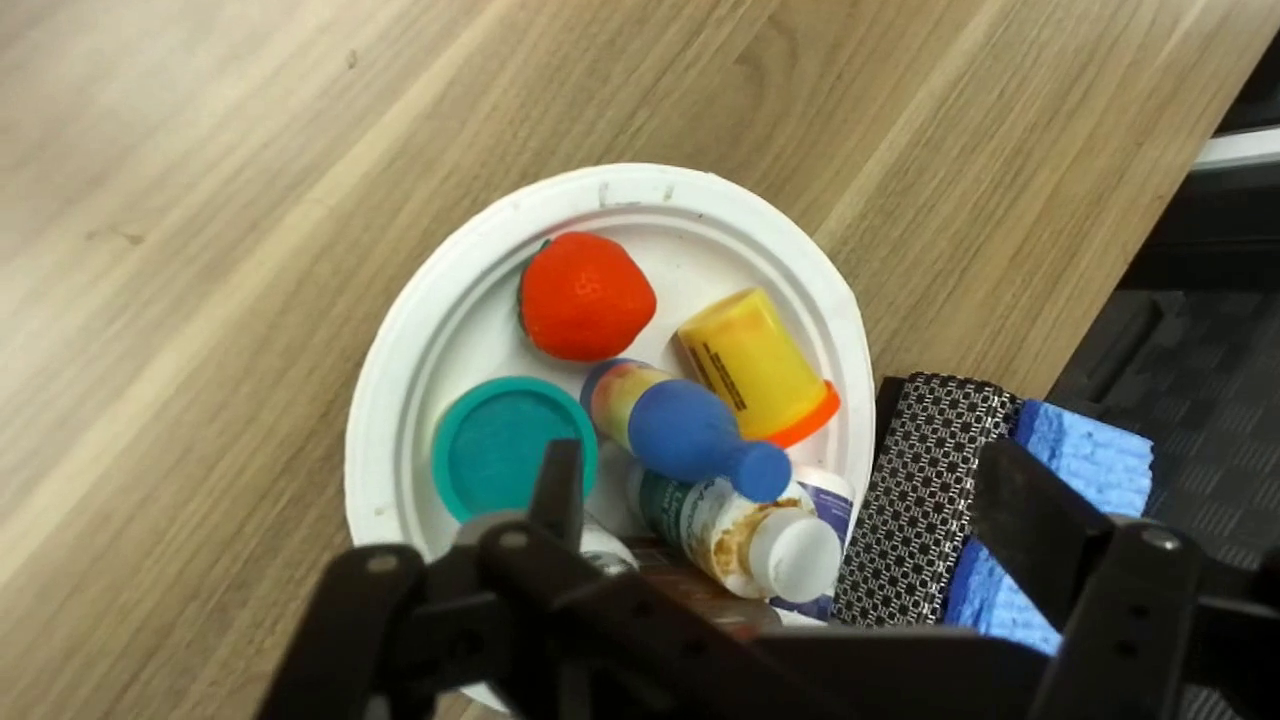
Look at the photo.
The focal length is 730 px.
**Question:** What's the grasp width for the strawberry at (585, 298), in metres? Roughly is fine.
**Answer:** ~0.04 m.

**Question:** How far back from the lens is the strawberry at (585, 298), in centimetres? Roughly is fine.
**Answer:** ~24 cm.

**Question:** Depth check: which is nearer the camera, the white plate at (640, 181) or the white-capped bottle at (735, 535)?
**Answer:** The white-capped bottle.

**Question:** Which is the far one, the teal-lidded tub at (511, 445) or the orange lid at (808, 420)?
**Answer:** The orange lid.

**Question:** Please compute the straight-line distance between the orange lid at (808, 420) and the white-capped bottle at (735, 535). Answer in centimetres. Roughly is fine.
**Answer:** ~6 cm.

